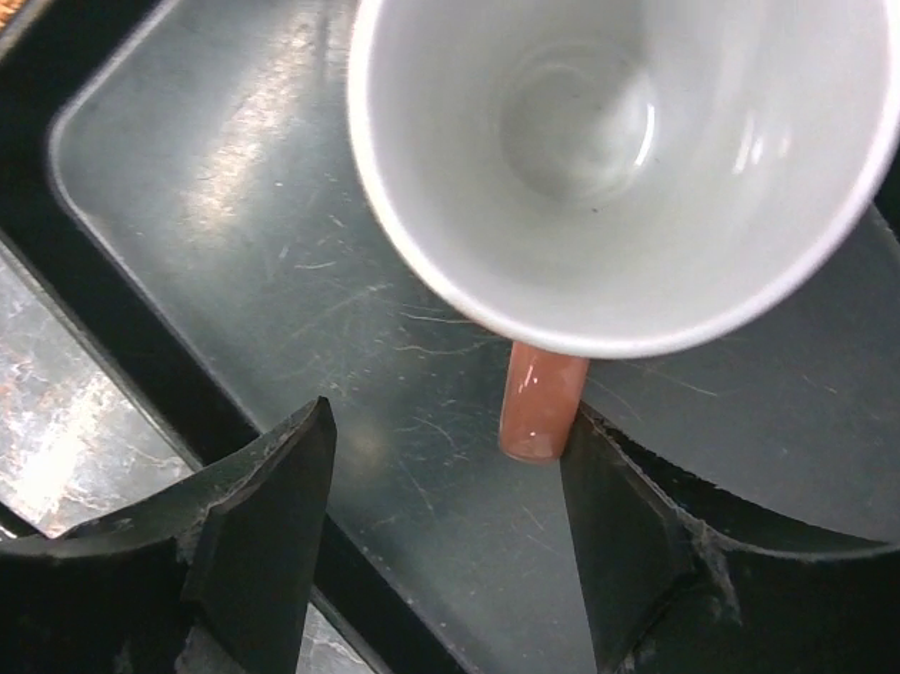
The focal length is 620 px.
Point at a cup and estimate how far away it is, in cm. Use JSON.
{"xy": [625, 149], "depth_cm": 16.4}
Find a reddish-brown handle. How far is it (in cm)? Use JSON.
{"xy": [545, 384], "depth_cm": 13.6}
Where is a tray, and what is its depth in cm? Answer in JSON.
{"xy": [162, 187], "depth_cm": 21.2}
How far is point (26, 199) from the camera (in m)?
0.208
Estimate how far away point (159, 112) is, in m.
0.204
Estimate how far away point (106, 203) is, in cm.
21.6
